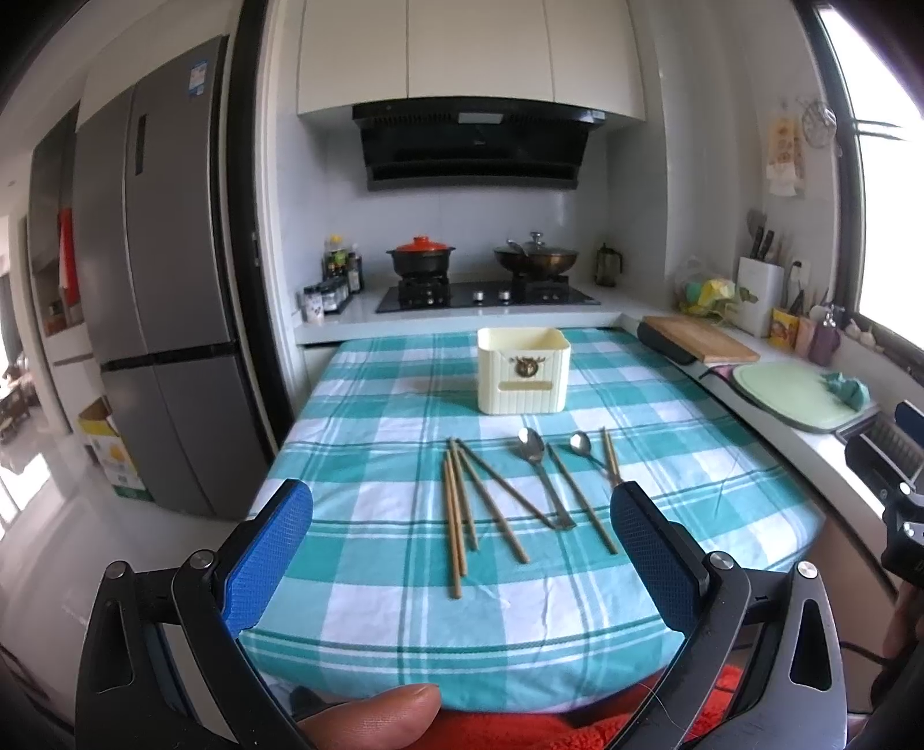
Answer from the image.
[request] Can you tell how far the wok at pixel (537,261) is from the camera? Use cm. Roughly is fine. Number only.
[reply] 115
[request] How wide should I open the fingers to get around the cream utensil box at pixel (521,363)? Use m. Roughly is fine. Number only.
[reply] 0.16
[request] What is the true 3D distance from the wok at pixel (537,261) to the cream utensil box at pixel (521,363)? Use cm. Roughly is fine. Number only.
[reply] 69
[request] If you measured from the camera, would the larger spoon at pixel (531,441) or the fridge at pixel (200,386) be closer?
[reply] larger spoon
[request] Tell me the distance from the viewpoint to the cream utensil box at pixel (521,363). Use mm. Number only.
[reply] 594
